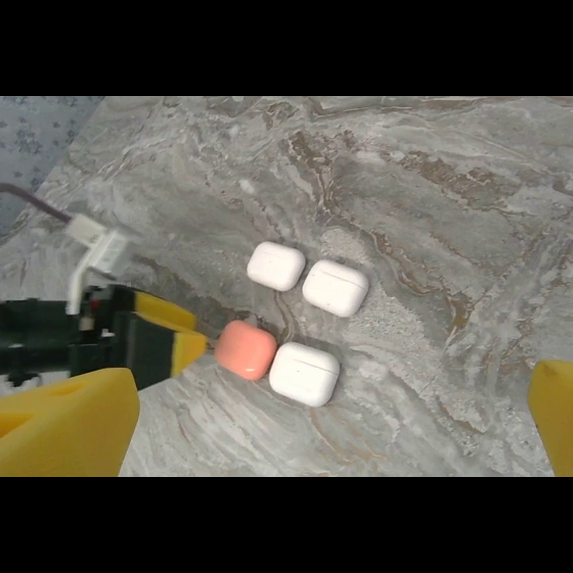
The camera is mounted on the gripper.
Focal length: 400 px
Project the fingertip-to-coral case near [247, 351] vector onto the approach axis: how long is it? 21 centimeters
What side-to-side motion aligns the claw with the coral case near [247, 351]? left by 7 centimeters
